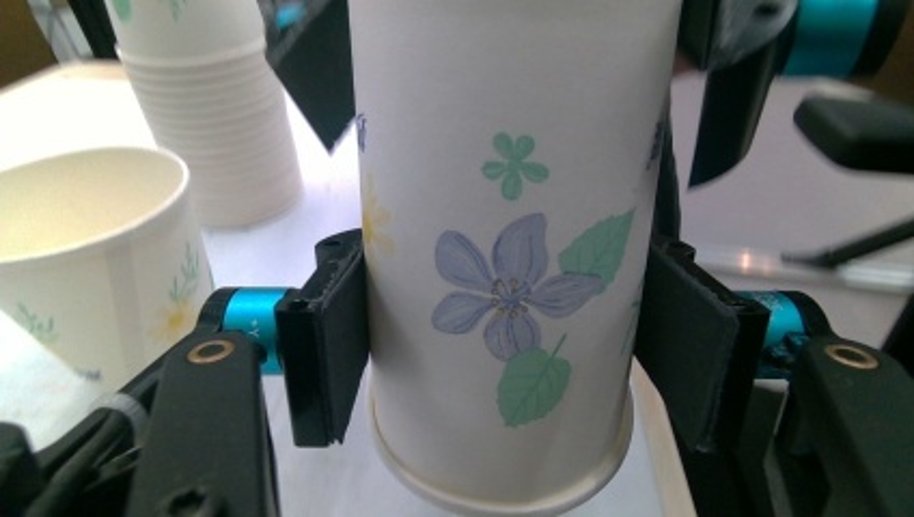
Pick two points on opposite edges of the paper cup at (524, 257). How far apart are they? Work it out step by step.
Physical span ≈ 4.7 cm
Edge pixels: (367, 257), (645, 257)
Apparent span = 645 - 367 = 278 px
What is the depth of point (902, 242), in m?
1.03
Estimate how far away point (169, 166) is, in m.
0.17
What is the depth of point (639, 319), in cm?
9.4
